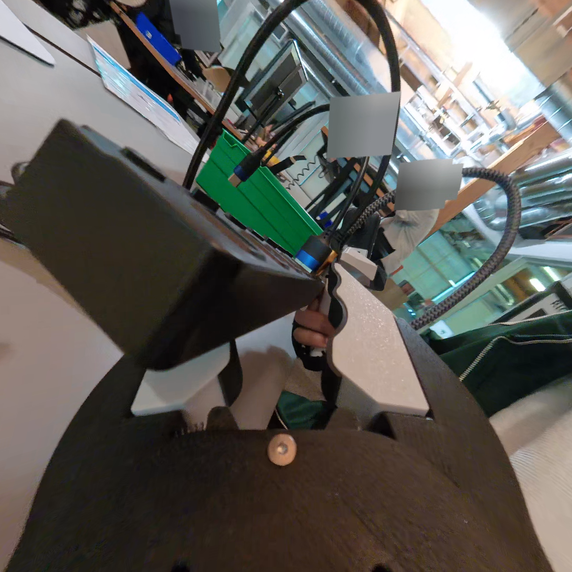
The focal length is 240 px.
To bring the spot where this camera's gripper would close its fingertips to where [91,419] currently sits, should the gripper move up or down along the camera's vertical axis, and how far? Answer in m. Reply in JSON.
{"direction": "down", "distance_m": 0.047}

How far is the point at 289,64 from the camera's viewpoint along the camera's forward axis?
110.7 cm

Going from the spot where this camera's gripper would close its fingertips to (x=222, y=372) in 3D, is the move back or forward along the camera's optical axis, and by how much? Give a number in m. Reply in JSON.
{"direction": "back", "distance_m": 0.082}

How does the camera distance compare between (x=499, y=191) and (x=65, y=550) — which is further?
(x=499, y=191)

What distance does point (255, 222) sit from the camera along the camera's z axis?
17.63 inches

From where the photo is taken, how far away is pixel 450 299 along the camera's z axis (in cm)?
14.2

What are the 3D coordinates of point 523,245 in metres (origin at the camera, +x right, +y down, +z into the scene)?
(3.396, -0.581, 3.431)

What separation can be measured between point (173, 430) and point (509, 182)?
20.9cm

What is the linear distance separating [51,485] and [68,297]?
0.12 m

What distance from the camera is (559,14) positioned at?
175.2 cm

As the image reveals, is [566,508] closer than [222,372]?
No

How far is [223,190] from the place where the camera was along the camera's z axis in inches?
17.37

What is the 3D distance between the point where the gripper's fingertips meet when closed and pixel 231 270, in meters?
0.11

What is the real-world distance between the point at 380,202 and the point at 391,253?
2.07 m

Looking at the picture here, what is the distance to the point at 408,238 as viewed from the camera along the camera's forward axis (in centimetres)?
211.7

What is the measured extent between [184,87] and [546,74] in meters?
2.76

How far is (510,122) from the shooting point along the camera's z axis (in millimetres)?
2262

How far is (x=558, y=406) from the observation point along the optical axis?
0.21 metres

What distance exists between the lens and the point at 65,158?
4.7cm

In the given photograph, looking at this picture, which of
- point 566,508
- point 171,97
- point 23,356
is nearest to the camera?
point 23,356

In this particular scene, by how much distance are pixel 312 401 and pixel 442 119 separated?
499.8 cm

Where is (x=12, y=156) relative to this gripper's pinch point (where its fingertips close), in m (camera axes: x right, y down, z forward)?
(-0.199, -0.080, 0.022)

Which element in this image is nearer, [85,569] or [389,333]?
[85,569]

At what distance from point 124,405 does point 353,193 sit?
0.17 m

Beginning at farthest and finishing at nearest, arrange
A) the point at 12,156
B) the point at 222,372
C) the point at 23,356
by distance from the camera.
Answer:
the point at 12,156 → the point at 23,356 → the point at 222,372

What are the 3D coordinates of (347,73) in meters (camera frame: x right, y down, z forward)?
(1.162, -4.030, 4.556)

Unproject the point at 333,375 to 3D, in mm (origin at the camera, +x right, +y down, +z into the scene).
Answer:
(14, 27, 73)
